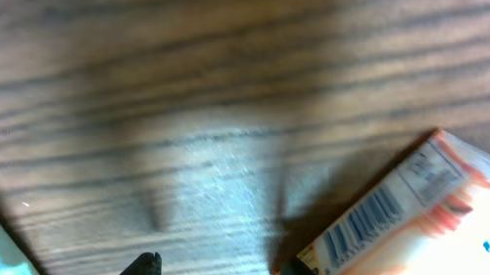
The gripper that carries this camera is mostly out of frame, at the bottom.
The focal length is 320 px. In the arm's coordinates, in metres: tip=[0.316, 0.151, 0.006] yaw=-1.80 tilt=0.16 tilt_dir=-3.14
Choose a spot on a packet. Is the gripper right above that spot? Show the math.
Packet: pixel (424, 256)
Going straight down, the gripper lands at: (221, 237)
Offset right in the picture: about 0.049 m
Offset up in the picture: about 0.019 m, after correcting for the viewing angle (in raw pixels, the point is below the landing spot)
Picture right, in the arm's axes = (cos(yaw), sin(yaw)) = (cos(-1.80), sin(-1.80)) = (-0.227, -0.974)
Picture up, in the arm's axes = (-sin(yaw), cos(yaw)) = (0.974, -0.227)
Move = offset right * picture right + offset up * picture up = 0.049 * (-0.227, -0.974) + 0.019 * (0.974, -0.227) = (0.007, -0.052) m
Target = tip + move = (0.316, 0.151) + (0.007, -0.052) = (0.323, 0.099) m
Distance to move = sqrt(0.007^2 + (-0.052)^2) = 0.052 m
Lined up (within 0.02 m)? 0.052 >= 0.02, so no
